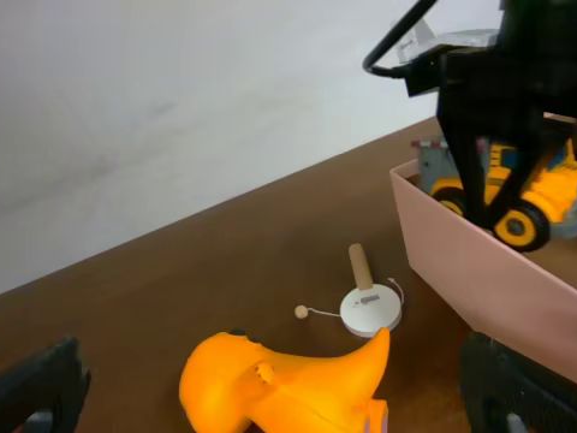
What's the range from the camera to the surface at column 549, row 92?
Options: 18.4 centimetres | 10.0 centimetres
18.4 centimetres
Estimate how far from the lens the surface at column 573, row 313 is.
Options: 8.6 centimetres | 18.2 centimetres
18.2 centimetres
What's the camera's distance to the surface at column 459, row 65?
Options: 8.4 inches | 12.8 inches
8.4 inches
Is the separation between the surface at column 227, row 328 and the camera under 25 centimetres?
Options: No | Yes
No
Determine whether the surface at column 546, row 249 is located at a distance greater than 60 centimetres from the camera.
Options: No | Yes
No
